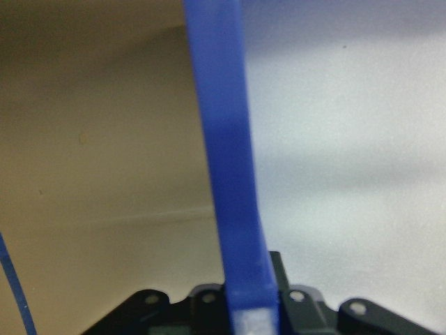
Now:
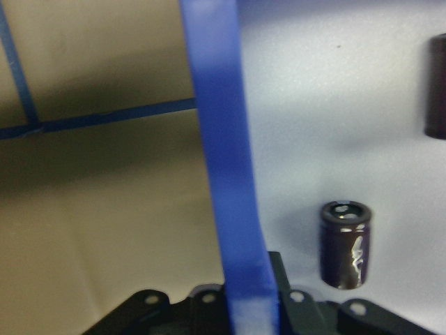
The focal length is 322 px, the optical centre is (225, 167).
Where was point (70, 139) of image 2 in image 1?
out of view
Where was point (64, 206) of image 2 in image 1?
out of view
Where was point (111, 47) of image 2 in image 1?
out of view
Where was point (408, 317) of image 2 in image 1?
on the gripper
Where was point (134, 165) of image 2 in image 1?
out of view
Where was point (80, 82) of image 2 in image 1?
out of view
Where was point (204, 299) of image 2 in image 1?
on the gripper
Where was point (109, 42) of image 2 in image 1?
out of view
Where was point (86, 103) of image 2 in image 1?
out of view
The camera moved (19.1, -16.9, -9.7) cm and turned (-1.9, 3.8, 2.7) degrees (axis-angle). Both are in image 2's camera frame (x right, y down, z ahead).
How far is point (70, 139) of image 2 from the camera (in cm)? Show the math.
In image 1: out of view, so can't triangulate
Depth ~ 29.9 cm
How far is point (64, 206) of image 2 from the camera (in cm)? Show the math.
In image 1: out of view, so can't triangulate
Depth ~ 32.0 cm
